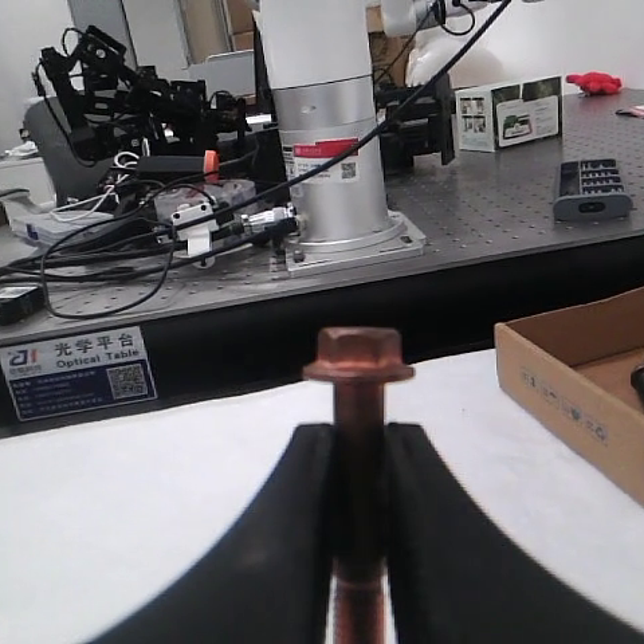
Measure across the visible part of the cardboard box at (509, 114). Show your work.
Actual size ≈ 9.2 cm
Opposite edges: (506, 84), (514, 145)
Size in the image = √((514 − 506)² + (145 − 84)²) = 62 px
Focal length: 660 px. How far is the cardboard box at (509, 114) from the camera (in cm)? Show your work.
Distance from the camera = focal length × actual size / size in the image = 660 × 9.2 / 62 = 97.9 cm
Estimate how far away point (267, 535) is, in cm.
8.0
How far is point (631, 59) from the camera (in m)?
1.543
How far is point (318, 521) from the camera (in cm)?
8.6
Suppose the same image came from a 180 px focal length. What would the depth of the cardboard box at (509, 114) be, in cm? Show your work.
Distance from the camera = focal length × actual size / size in the image = 180 × 9.2 / 62 = 26.7 cm
